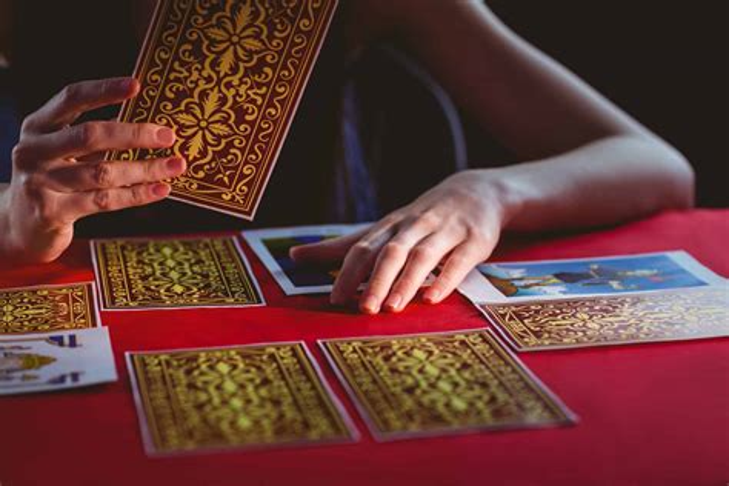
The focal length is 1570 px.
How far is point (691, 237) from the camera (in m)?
0.744
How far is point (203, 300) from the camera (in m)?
0.646
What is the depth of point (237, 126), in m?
0.652
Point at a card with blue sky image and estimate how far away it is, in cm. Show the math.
Pixel: (585, 276)
Edge pixels: (459, 288), (723, 279)
Size in pixels = √((723 - 459)² + (288 - 279)²) = 264 px
True size ≈ 11.5 cm
Depth = focal length × true size / size in pixels = 1570 × 11.5 / 264 = 68.4 cm
